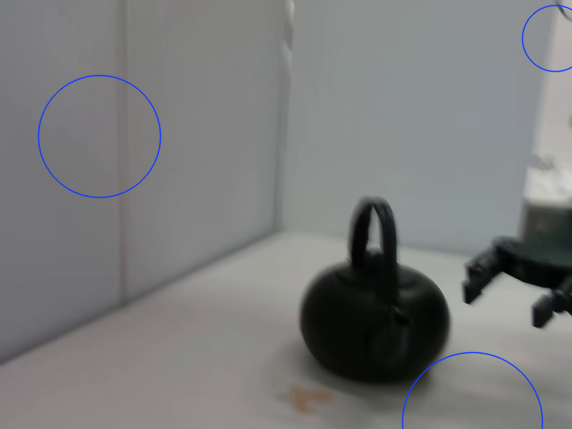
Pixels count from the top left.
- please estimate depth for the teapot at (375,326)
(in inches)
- ~16.8 inches
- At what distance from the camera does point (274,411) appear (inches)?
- ~16.7 inches
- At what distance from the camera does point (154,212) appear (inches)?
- ~25.7 inches
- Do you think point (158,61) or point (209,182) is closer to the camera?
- point (158,61)
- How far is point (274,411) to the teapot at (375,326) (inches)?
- ~4.0 inches
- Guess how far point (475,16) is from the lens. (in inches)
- ~30.7 inches
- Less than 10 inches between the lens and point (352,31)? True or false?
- false
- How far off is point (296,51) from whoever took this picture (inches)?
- ~35.3 inches
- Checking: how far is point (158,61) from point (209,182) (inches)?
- ~7.5 inches
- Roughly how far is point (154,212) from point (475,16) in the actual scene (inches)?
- ~20.7 inches
